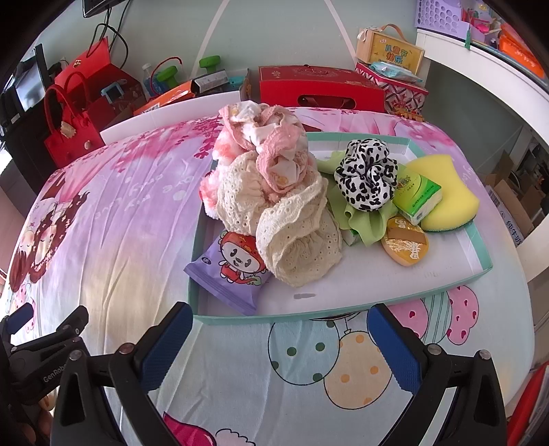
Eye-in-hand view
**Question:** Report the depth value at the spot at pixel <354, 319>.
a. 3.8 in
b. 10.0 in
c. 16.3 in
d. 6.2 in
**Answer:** d

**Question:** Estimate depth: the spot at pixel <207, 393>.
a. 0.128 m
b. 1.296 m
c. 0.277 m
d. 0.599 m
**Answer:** a

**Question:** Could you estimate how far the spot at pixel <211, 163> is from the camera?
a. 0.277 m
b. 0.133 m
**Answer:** a

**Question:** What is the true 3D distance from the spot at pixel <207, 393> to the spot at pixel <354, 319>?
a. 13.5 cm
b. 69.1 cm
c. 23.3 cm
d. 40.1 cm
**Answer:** a

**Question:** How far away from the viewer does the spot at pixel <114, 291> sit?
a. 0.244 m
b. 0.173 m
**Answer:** b

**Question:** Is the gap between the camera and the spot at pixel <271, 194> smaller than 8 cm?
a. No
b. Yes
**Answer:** a

